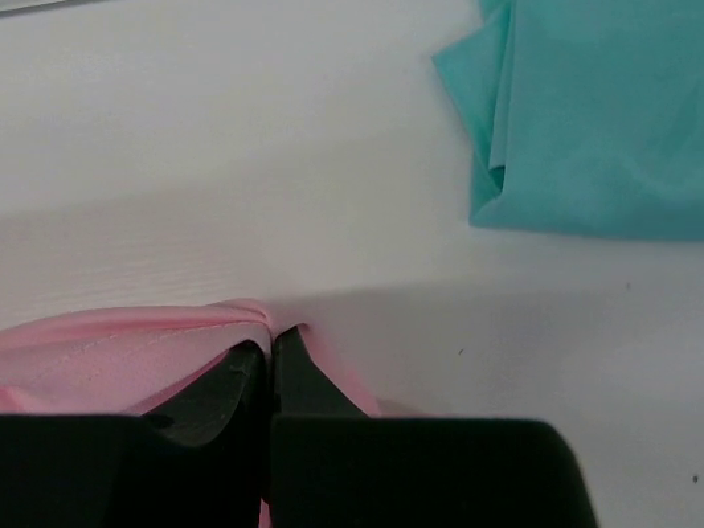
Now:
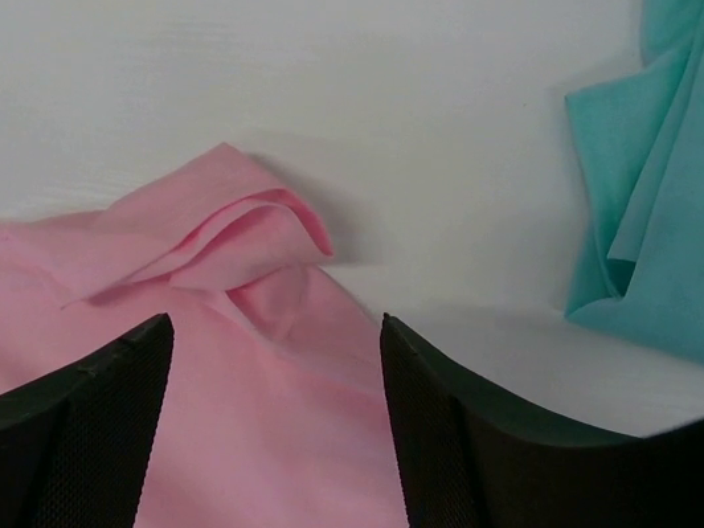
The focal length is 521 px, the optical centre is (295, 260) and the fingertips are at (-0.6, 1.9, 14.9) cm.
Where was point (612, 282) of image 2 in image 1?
[496, 186]
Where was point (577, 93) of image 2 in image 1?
[439, 52]
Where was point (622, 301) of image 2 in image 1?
[501, 194]
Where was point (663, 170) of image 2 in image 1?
[509, 88]
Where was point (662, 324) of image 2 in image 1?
[536, 206]
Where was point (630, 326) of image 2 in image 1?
[513, 213]
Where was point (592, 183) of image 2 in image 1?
[465, 117]
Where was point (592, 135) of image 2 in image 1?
[456, 81]
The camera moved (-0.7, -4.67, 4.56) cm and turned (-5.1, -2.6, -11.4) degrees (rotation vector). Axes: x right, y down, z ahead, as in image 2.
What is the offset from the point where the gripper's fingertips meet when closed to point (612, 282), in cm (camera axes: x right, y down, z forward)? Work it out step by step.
Match in image 1: (496, 186)
Lens distortion: small
Without the rotation = (496, 186) rotated by (5.1, 2.6, 11.4) degrees = (542, 182)
Disparity in y = 182 - 282 = -100 px
Pixels from centre = 182 - 260 = -78 px
Depth = (focal length * move down - pixels from centre * move ahead) / disparity = (521 * (-4.67) - (-78) * 4.56) / (-100) = (-2433.07 - (-355.68)) / (-100) = -2077.39 / (-100) = 20.8 cm
Right of the camera = (x - centre x) * depth / focal length = (612 - 295) * 20.8 / 521 = 12.7 cm
Down from the camera = (y - centre y) * depth / focal length = (282 - 260) * 20.8 / 521 = 0.9 cm
Offset = (right, down, depth) - fingertips = (12.7, 0.9, 20.8) - (-0.6, 1.9, 14.9) = (13.3, -1.0, 5.9) cm
Between the fingers? no
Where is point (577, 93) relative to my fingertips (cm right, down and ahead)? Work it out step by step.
Match in image 1: (439, 52)
Lens distortion: small
Without the rotation = (439, 52) rotated by (5.1, 2.6, 11.4) degrees = (516, 30)
Disparity in y = 30 - 93 = -63 px
Pixels from centre = 30 - 260 = -230 px
Depth = (focal length * move down - pixels from centre * move ahead) / disparity = (521 * (-4.67) - (-230) * 4.56) / (-63) = (-2433.07 - (-1048.8)) / (-63) = -1384.27 / (-63) = 22.0 cm
Right of the camera: about 12.1 cm
Down from the camera: about -7.1 cm
Offset = (right, down, depth) - fingertips = (12.1, -7.1, 22.0) - (-0.6, 1.9, 14.9) = (12.7, -9.0, 7.1) cm
Between the fingers? no
